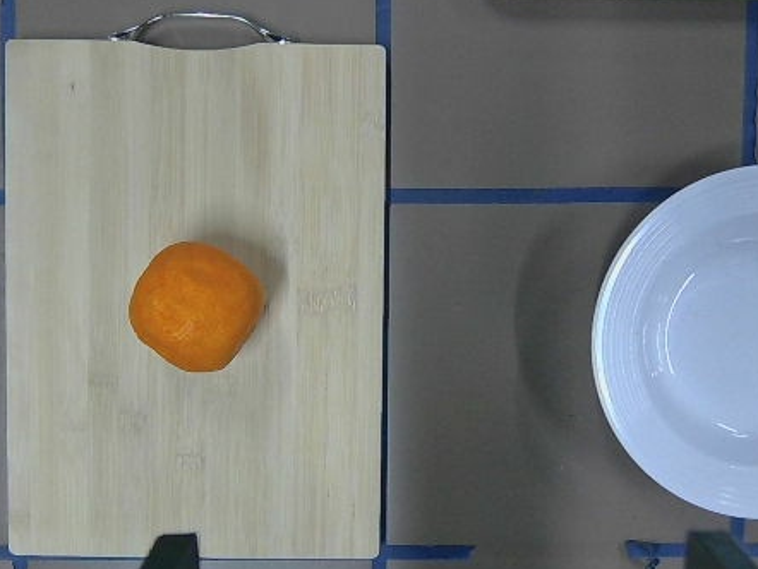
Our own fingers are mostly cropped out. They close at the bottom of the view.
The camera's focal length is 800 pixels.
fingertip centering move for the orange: 11.1 cm left and 0.6 cm up
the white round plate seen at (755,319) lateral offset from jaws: 23.8 cm right
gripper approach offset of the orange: 28.3 cm
